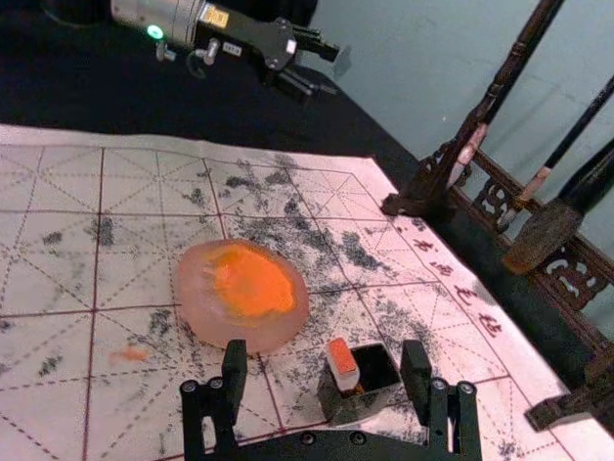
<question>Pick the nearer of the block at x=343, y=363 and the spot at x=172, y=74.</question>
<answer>the block at x=343, y=363</answer>
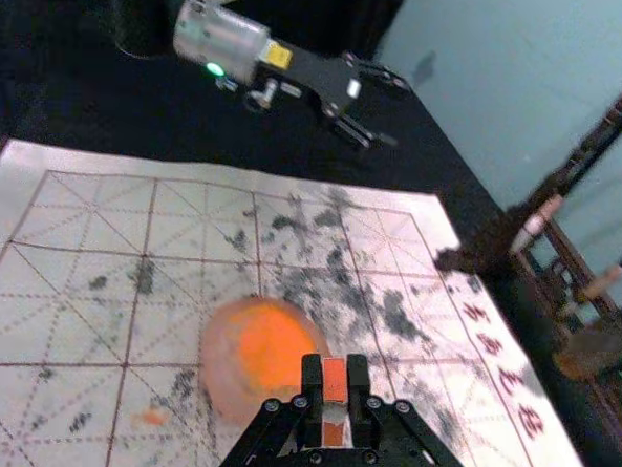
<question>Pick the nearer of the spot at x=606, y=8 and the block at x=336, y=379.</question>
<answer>the block at x=336, y=379</answer>
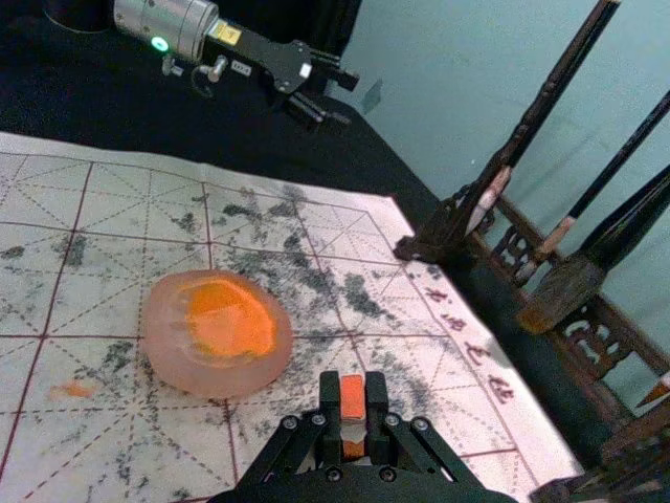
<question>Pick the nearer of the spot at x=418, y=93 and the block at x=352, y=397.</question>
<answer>the block at x=352, y=397</answer>
